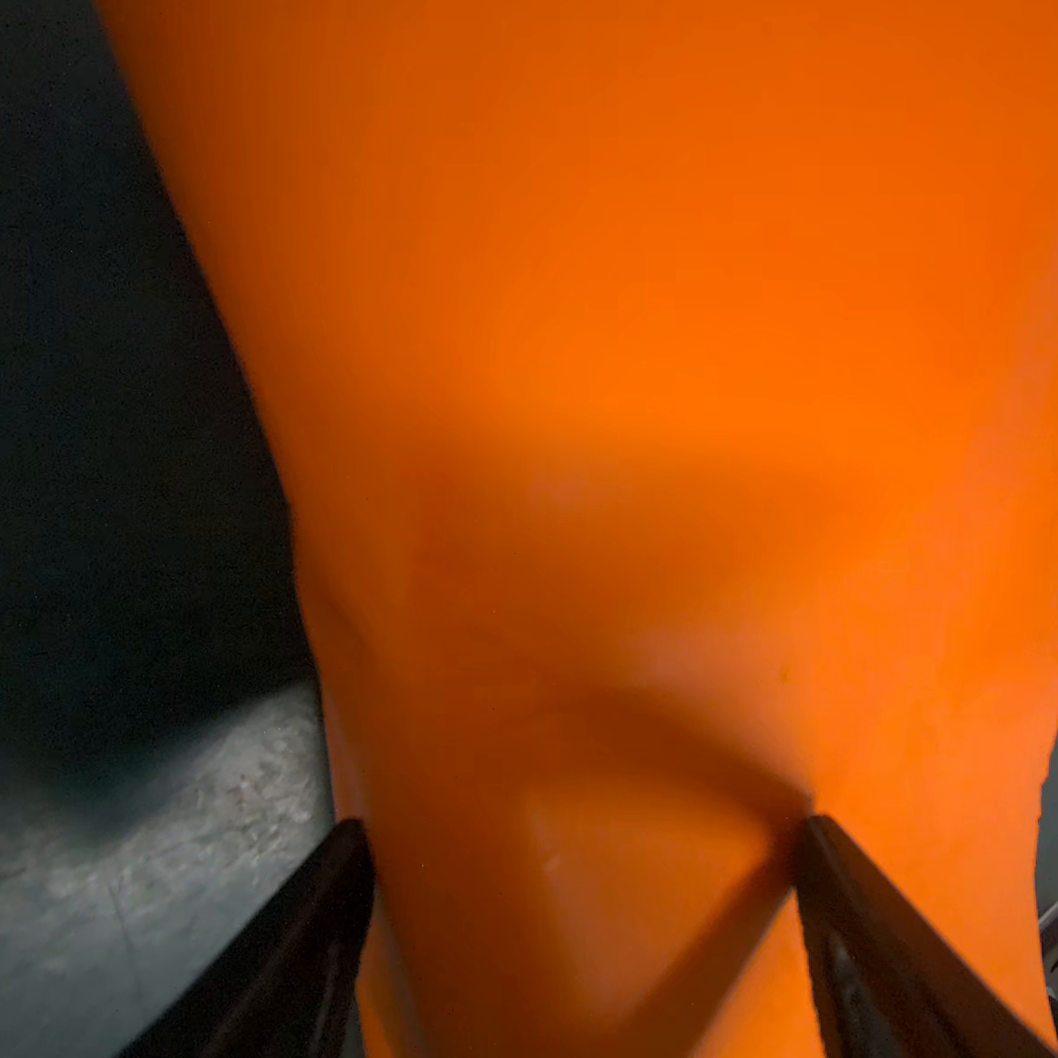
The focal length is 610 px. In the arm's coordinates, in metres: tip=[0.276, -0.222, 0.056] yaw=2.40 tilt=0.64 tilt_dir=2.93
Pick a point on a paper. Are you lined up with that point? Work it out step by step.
Paper: at (659, 368)
Where the gripper would land, going straight down: (577, 866)
Gap right in the picture ≈ -0.008 m (as if seen from straight overhead; perspective puts the point's pixel right of the landing spot)
Gap up in the picture ≈ 0.069 m
Picture right, in the arm's axes = (cos(yaw), sin(yaw)) = (cos(2.40), sin(2.40)) = (-0.737, 0.675)
Picture up, in the arm's axes = (-sin(yaw), cos(yaw)) = (-0.675, -0.737)
Move = gap right · picture right + gap up · picture up = -0.008 · (-0.737, 0.675) + 0.069 · (-0.675, -0.737) = (-0.041, -0.056) m
Target = tip + move = (0.276, -0.222) + (-0.041, -0.056) = (0.235, -0.278) m
Length of the move = √((-0.041)² + (-0.056)²) = 0.069 m
Lined up (within 0.02 m)? 0.069 ≥ 0.02, so no
